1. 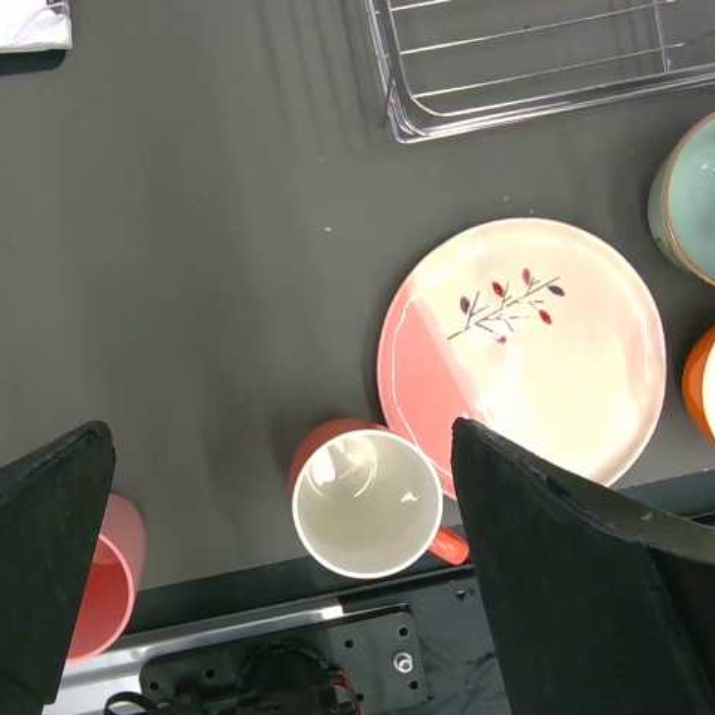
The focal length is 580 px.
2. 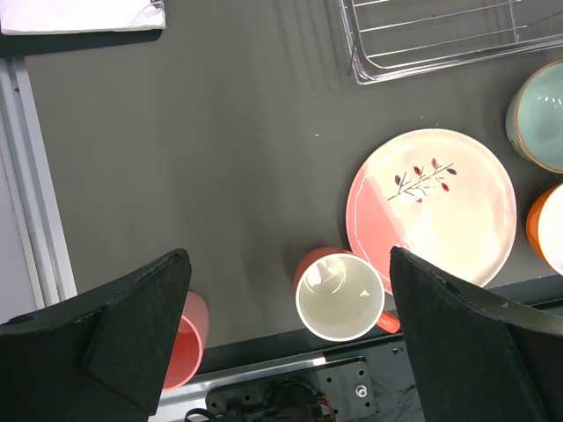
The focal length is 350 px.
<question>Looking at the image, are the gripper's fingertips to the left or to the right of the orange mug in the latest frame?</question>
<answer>left</answer>
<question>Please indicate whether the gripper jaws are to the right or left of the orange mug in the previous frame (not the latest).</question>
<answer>left</answer>
